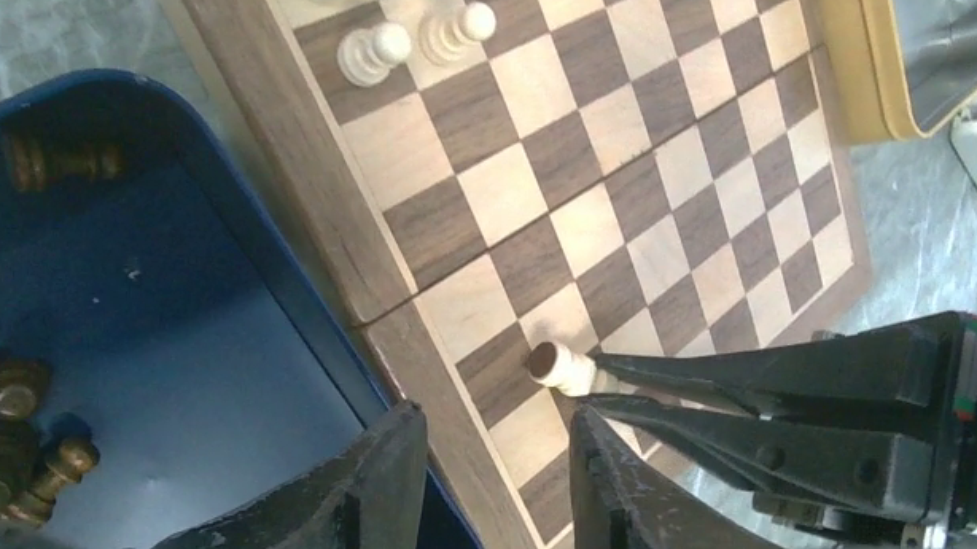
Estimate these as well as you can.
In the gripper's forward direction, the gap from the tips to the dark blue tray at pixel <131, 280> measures 6 cm.
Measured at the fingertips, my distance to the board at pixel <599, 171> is 15 cm.
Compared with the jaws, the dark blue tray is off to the left.
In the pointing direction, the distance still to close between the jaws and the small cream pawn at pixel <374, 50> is 10 cm.
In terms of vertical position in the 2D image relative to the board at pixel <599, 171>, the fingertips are further down.
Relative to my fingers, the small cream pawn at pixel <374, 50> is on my left.
